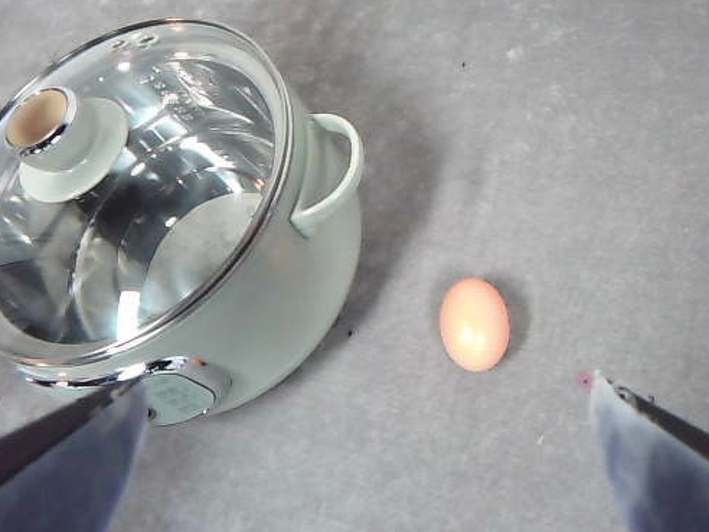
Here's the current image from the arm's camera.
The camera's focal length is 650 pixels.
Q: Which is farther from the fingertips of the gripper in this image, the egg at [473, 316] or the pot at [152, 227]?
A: pot
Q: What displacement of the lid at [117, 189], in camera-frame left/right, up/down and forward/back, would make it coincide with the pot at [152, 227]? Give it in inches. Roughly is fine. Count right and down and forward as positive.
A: 1, 1, 1
